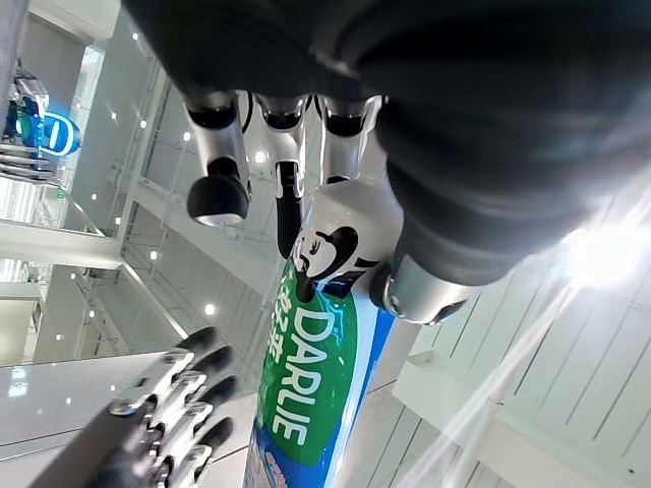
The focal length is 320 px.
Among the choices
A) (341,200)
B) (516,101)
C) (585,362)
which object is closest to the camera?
(516,101)

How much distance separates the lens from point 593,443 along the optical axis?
5.337ft

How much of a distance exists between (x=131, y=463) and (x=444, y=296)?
0.642 ft

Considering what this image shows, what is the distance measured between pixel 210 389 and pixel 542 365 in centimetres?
202.6

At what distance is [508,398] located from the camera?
1.85 m

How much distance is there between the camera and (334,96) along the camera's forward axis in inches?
2.56

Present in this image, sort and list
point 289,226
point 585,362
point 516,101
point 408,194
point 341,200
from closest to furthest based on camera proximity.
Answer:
point 516,101 < point 408,194 < point 341,200 < point 289,226 < point 585,362

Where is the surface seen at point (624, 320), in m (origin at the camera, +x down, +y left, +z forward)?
(0.290, -1.439, 1.569)

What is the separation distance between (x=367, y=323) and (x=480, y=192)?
0.227ft

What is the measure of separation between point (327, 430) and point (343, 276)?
64 millimetres

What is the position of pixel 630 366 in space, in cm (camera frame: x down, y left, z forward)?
(51.1, -145.4, 154.9)

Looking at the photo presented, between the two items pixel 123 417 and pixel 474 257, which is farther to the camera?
pixel 123 417

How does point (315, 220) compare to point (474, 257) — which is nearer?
point (474, 257)

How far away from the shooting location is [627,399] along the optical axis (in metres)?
1.55

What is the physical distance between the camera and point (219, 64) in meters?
0.06

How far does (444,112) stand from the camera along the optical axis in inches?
1.89

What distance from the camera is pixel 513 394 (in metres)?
1.84

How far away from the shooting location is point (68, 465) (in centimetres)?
15.6

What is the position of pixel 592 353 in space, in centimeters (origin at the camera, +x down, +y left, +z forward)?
(47.1, -134.3, 164.5)

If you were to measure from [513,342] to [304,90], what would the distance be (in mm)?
2127

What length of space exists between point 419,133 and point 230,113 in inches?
3.26

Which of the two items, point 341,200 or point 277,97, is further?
point 341,200

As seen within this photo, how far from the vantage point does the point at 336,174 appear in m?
0.16
